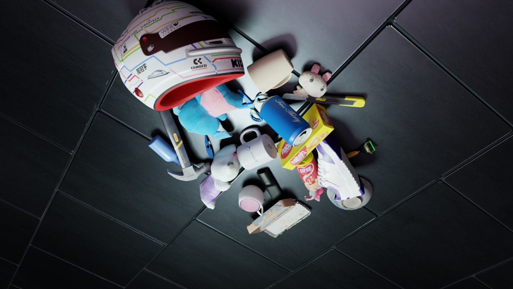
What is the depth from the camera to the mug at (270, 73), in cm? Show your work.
Edges: (253, 82), (290, 60)
Physical span across the line of sight ≈ 11.4 cm
Span in the image = √((290 - 253)² + (82 - 60)²) = 43 px
Focal length ≈ 370 px
Distance = focal length × physical span / span in the image = 370 × 11.4 / 43 = 98.1 cm
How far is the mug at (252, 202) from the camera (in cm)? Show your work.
Edges: (251, 185), (251, 212)
Physical span across the line of sight ≈ 9.8 cm
Span in the image = 212 - 185 = 27 px
Distance = focal length × physical span / span in the image = 370 × 9.8 / 27 = 134.3 cm
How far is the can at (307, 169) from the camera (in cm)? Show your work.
Edges: (304, 158), (319, 188)
Physical span across the line of sight ≈ 10.9 cm
Span in the image = √((319 - 304)² + (188 - 158)²) = 34 px
Distance = focal length × physical span / span in the image = 370 × 10.9 / 34 = 118.6 cm
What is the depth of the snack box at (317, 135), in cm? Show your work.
Edges: (280, 160), (327, 113)
Physical span across the line of sight ≈ 19.6 cm
Span in the image = √((327 - 280)² + (160 - 113)²) = 66 px
Distance = focal length × physical span / span in the image = 370 × 19.6 / 66 = 109.9 cm
